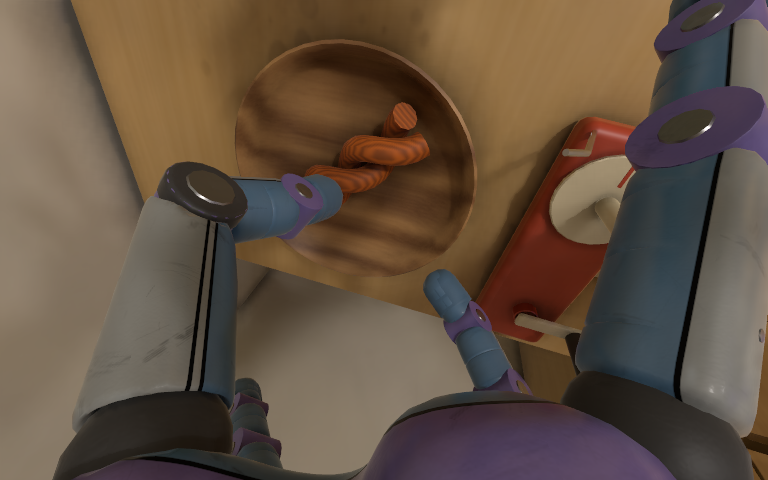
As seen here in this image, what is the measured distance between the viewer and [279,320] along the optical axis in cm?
79.1

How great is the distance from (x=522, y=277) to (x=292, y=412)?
0.561m

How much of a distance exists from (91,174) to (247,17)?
0.880 feet

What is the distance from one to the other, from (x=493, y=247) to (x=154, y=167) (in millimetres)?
412

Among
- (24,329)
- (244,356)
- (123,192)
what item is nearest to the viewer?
(24,329)

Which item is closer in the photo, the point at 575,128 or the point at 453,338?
the point at 453,338

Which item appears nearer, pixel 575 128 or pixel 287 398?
pixel 575 128

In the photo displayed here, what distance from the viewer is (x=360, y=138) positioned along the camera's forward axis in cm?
24.7

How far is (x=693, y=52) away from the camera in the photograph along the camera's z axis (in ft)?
0.240

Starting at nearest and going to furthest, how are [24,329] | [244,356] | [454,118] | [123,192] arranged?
[454,118] → [24,329] → [123,192] → [244,356]

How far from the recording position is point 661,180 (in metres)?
0.060

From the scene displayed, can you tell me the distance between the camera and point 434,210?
307 millimetres

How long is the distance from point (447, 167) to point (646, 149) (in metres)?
0.215

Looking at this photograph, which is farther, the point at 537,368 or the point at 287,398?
the point at 537,368

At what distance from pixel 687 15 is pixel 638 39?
0.570 ft

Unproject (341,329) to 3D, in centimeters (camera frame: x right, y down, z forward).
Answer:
(-11.3, 23.8, 80.4)

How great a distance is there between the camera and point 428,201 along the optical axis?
30.6 centimetres

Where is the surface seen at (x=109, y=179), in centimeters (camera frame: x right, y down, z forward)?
(-33.7, -7.4, 37.2)

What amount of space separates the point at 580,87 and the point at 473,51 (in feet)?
0.283

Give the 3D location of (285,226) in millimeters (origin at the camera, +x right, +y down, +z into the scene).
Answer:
(-36, -5, 112)

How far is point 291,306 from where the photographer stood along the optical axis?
2.728 feet

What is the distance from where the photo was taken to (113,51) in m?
0.294

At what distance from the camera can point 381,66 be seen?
23.8cm
